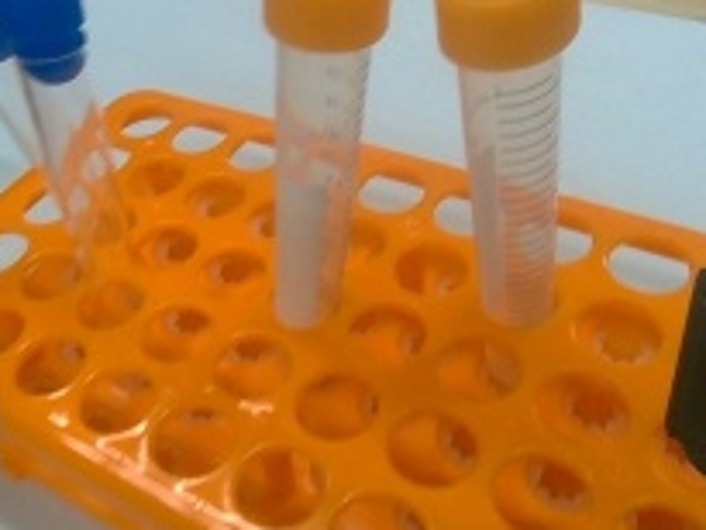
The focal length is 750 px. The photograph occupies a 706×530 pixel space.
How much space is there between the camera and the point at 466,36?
0.114 meters

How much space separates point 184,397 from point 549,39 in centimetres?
10.4

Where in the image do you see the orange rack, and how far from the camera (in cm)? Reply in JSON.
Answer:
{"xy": [377, 500], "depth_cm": 14.5}

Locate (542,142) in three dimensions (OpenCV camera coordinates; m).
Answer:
(0.032, -0.021, 0.134)

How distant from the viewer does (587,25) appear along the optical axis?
13.97 inches

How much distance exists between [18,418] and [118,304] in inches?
1.50

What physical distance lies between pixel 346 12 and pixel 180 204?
10.7cm

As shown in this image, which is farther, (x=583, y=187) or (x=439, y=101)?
(x=439, y=101)

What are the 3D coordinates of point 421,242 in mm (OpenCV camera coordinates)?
(17, -5, 193)

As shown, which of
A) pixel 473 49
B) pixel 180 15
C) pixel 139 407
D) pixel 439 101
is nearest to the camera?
pixel 473 49

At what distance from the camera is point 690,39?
1.113ft

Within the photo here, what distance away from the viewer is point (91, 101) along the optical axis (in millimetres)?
150

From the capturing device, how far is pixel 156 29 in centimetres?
39.3

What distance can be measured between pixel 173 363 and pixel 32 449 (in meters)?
0.038

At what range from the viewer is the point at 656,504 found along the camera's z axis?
0.461ft

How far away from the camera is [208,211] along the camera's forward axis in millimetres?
218

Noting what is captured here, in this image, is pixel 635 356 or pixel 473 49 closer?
pixel 473 49

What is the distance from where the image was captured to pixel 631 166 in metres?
0.284
